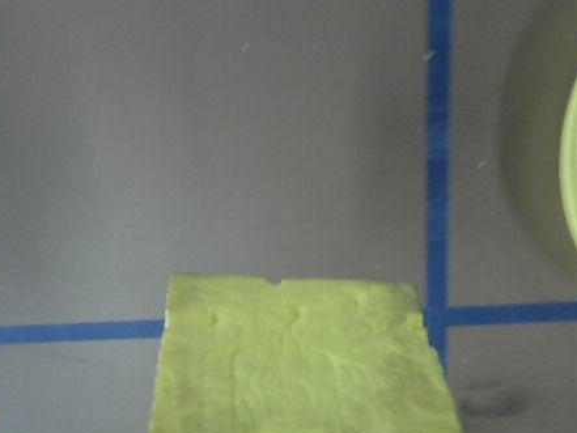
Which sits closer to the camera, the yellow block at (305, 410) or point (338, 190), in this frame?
yellow block at (305, 410)
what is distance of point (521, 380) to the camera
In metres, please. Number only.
0.303
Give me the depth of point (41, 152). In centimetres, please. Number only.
28.3
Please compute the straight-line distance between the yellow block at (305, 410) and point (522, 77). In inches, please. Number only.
8.0
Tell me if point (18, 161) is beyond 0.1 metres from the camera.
yes
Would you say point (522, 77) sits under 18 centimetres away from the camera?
no
